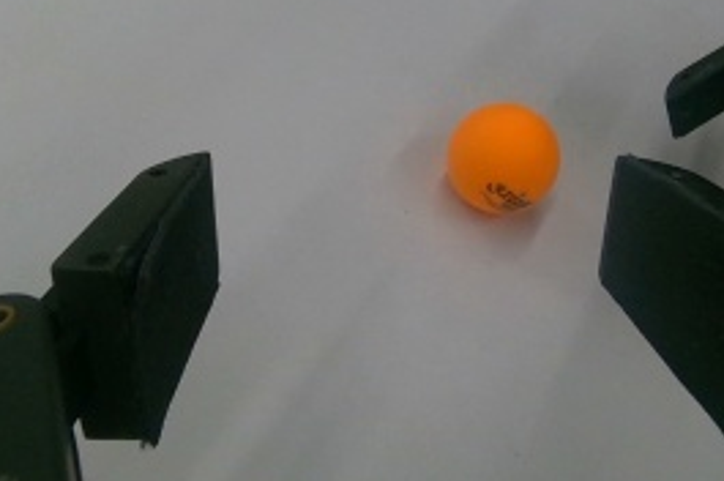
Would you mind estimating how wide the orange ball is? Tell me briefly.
The orange ball: about 37 mm.
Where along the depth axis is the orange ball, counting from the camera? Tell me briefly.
199 mm from the camera.
